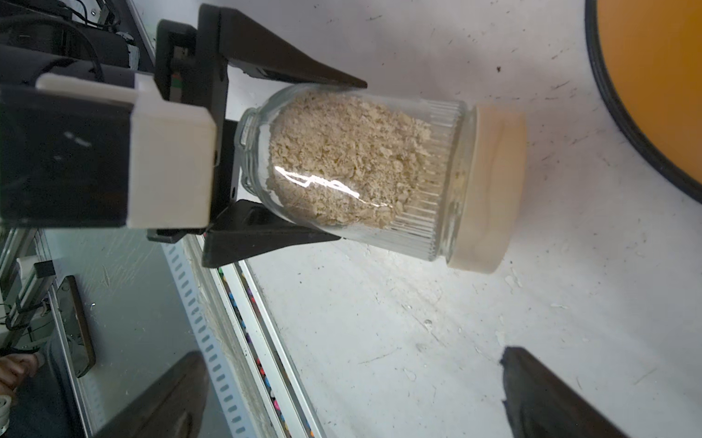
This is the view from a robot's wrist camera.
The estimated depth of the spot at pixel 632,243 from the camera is 16.5 centimeters.
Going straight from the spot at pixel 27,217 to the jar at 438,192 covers 12.9 centimeters.
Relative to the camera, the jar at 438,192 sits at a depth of 13.4 centimeters.
